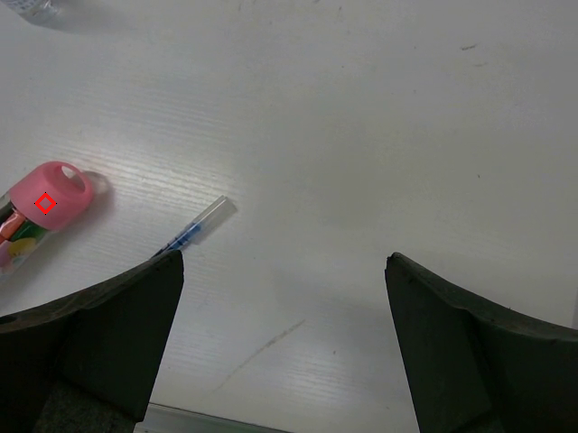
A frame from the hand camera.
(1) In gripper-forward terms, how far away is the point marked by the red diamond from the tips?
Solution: 7.8 centimetres
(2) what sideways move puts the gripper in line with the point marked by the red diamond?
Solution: left 16.8 centimetres
